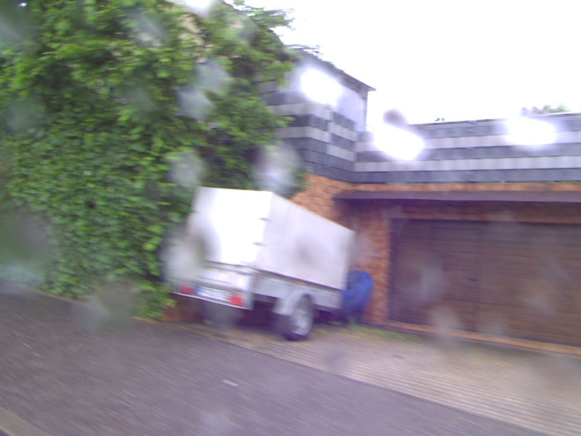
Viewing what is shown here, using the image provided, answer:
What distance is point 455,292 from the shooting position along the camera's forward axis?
906cm

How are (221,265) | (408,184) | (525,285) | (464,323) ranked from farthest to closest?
1. (408,184)
2. (464,323)
3. (525,285)
4. (221,265)

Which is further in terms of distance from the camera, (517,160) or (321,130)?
(321,130)

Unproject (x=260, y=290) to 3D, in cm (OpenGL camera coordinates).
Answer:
(-33, -81, -584)

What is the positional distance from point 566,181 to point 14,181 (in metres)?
8.46

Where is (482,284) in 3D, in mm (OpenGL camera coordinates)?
(3524, -1170, -8755)

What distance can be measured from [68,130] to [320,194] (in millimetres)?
4170

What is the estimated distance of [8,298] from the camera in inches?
273

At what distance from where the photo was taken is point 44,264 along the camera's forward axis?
7.30 meters

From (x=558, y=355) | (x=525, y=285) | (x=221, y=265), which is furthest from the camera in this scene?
(x=525, y=285)

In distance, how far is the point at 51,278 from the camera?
734cm

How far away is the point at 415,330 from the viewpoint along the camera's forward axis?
9096 millimetres

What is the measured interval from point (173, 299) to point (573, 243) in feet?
20.9

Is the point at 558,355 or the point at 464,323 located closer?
the point at 558,355

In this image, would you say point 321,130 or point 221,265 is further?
point 321,130

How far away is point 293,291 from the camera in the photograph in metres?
6.33

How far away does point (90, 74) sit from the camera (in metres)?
6.16

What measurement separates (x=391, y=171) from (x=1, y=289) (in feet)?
21.8

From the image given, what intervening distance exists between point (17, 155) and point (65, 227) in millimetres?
1461

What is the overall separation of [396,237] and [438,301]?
150 centimetres

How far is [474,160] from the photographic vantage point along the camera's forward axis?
8.77 metres

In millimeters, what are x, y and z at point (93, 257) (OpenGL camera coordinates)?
(-2390, -474, -6579)

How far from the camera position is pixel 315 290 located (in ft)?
22.1
